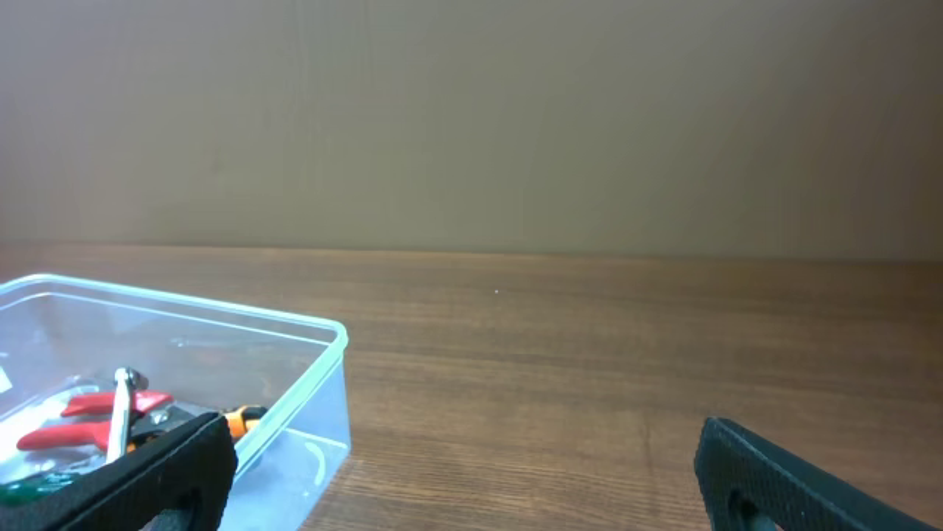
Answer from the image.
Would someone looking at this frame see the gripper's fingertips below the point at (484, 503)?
no
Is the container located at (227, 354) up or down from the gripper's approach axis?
down
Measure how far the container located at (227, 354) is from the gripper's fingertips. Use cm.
34.4 cm
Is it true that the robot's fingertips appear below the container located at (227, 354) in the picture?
yes
